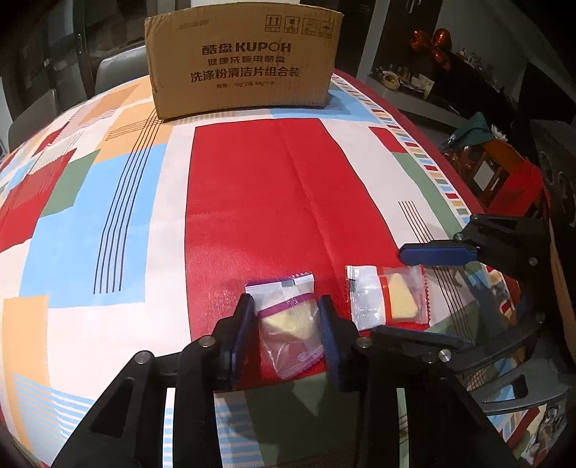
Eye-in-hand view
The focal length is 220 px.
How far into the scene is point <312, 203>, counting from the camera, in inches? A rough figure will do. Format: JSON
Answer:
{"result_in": 7}
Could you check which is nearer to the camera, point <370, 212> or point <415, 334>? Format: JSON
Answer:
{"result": "point <415, 334>"}
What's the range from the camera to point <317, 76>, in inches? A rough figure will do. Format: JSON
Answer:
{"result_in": 9}
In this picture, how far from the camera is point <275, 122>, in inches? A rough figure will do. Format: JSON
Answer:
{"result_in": 9}
